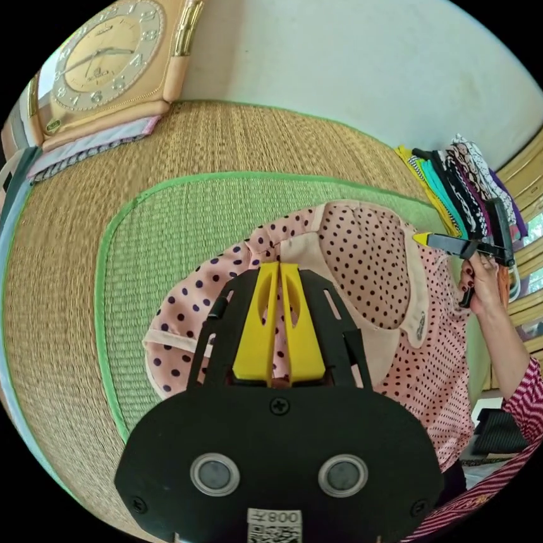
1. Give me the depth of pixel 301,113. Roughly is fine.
I'd say 15 inches.
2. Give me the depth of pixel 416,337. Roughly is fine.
I'd say 9 inches.
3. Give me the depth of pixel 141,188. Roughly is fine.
I'd say 8 inches.
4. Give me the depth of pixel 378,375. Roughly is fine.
I'd say 8 inches.
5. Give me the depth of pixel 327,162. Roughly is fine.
I'd say 13 inches.
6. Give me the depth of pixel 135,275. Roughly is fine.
I'd say 7 inches.
